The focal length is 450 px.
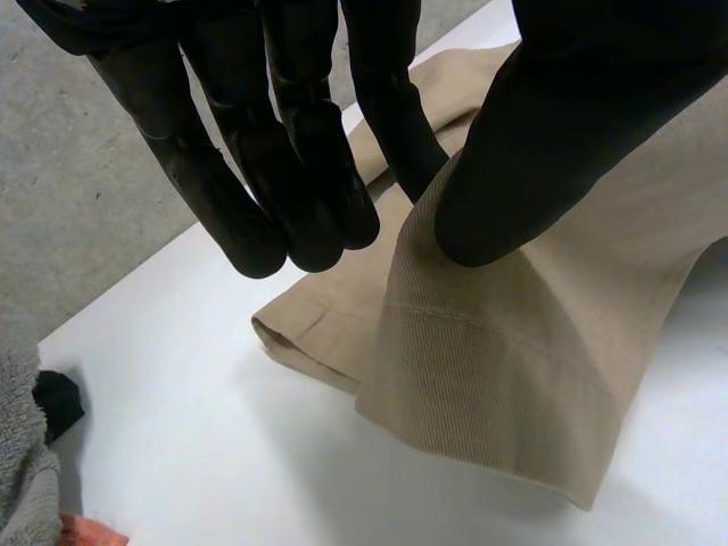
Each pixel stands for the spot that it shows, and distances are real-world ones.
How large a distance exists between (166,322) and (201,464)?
7.71 inches

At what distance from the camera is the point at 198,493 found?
22.9cm

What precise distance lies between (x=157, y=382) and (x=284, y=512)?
18.2cm

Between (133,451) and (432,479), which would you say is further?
(133,451)

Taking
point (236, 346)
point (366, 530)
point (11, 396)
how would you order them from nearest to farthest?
point (366, 530) < point (11, 396) < point (236, 346)

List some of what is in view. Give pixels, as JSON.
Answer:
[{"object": "cloth", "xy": [512, 377]}]

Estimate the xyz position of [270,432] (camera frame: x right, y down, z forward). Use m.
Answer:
(-0.051, 0.084, 0.239)

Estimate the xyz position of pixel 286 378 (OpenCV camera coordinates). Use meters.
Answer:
(-0.048, 0.061, 0.270)

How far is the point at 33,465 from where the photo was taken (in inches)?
9.84

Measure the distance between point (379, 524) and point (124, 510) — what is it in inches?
6.29

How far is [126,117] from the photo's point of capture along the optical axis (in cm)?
55.6

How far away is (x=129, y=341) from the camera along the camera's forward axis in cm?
41.0

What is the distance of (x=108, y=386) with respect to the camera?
0.360 metres

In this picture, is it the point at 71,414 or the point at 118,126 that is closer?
the point at 71,414

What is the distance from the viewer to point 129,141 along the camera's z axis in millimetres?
565

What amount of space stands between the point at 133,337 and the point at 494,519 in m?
0.368

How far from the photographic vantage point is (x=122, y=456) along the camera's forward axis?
282 mm

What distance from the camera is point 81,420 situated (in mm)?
336
